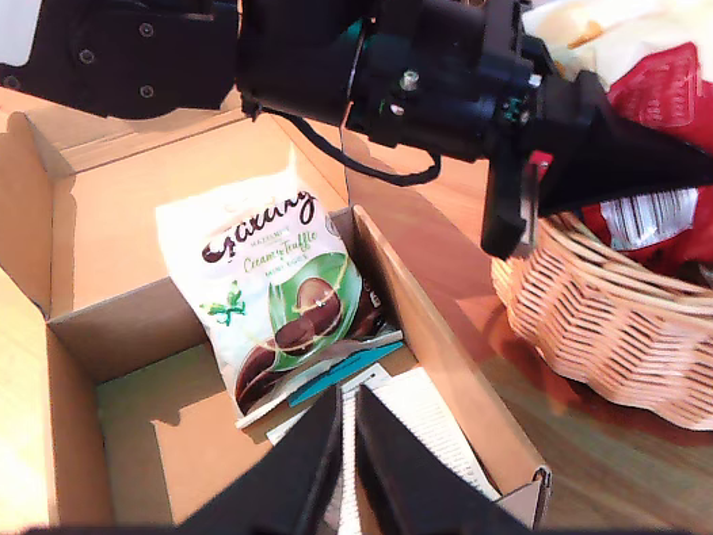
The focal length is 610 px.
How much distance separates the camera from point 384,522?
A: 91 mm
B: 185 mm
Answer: A
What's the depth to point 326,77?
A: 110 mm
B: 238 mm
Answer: B
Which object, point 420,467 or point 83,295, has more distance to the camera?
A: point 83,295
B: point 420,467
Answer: A
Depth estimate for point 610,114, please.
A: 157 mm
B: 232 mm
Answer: B
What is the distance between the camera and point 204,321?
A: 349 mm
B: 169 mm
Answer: A
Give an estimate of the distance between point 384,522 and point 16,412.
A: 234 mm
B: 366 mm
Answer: B
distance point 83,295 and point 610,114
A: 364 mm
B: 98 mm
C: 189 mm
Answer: A
